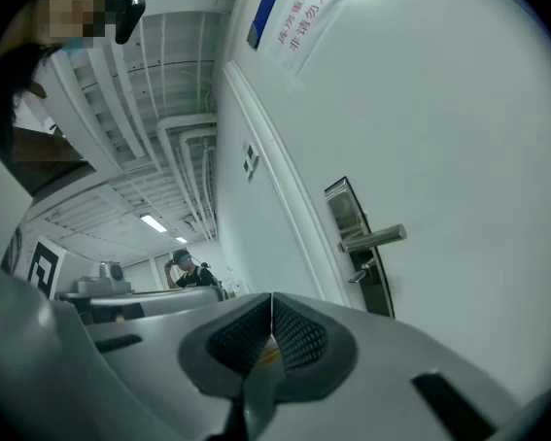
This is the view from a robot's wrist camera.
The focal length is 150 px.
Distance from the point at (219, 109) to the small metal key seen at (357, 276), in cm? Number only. 135.0
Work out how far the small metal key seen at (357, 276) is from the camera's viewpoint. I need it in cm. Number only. 26.7
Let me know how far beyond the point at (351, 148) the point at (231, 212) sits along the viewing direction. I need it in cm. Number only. 120.1
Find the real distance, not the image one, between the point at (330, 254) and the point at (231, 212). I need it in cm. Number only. 123.2
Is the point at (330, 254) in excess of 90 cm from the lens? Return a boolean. False
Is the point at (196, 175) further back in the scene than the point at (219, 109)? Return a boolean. True
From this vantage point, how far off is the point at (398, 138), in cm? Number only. 16.9
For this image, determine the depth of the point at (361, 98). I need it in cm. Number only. 19.0
